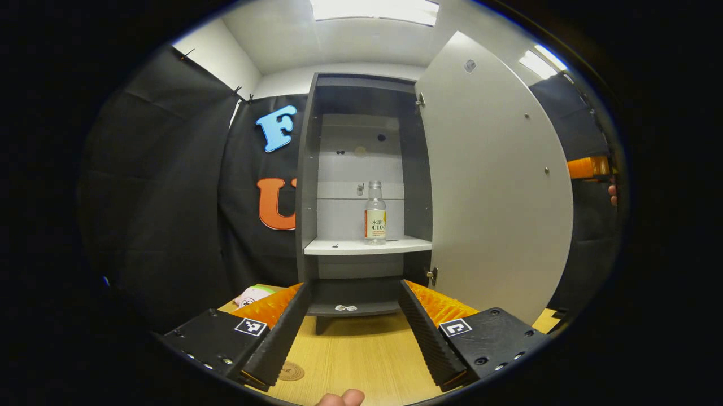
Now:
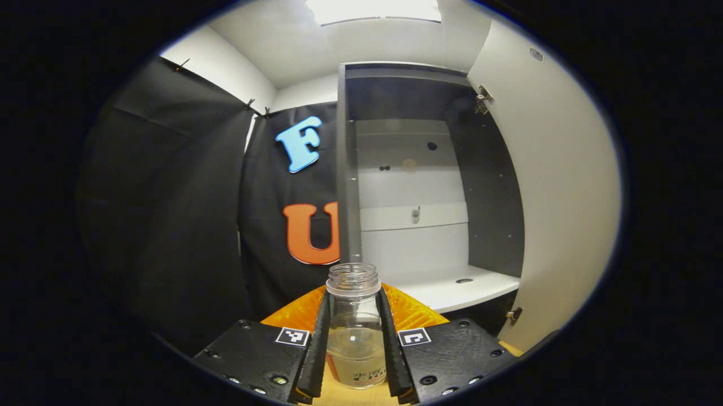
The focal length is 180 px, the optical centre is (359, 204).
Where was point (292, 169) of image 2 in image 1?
[268, 149]
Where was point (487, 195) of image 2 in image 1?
[416, 178]
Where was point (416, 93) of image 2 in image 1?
[371, 97]
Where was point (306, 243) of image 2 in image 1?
[275, 212]
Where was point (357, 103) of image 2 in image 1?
[323, 102]
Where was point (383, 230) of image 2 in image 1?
[334, 201]
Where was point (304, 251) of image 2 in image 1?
[272, 218]
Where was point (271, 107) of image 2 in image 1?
[255, 94]
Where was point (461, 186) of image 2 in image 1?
[401, 170]
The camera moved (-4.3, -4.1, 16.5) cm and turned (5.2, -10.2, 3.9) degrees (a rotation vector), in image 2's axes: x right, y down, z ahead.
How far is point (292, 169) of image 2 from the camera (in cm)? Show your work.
Match in image 1: (268, 149)
Lens distortion: too large to triangulate
Estimated depth: about 78.1 cm
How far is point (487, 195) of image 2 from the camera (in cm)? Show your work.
Match in image 1: (416, 178)
Lens distortion: too large to triangulate
Estimated depth: about 38.4 cm
